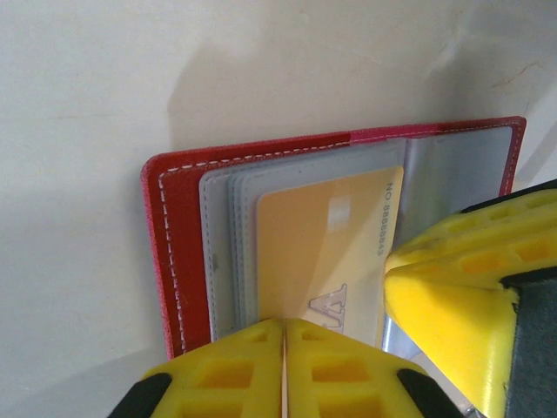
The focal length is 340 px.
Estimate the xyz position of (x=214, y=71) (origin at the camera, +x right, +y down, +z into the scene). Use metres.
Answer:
(-0.014, -0.030, 0.075)

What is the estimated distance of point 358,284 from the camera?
11.1 centimetres

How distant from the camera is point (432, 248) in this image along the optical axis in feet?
0.36

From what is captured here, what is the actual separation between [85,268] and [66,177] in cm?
2.0

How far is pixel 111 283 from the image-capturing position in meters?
0.08

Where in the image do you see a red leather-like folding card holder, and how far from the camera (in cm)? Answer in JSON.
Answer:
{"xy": [170, 252], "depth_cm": 7.4}

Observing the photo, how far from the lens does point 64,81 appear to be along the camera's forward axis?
2.38 inches

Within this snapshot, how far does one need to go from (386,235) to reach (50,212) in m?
0.09

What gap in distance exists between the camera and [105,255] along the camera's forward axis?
0.07 metres

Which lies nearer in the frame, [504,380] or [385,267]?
[504,380]

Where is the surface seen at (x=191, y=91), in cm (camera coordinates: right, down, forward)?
(-1.9, -2.5, 7.3)

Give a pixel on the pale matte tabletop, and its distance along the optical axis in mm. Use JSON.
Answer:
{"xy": [174, 78], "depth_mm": 70}

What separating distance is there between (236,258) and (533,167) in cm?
18.3

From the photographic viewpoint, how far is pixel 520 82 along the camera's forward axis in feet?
0.49

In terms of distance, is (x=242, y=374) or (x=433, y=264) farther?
(x=433, y=264)

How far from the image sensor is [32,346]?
0.07m

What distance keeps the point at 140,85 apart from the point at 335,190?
0.05 metres

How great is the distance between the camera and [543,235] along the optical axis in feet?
0.28

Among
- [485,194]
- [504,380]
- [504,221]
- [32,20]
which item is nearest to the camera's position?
[32,20]
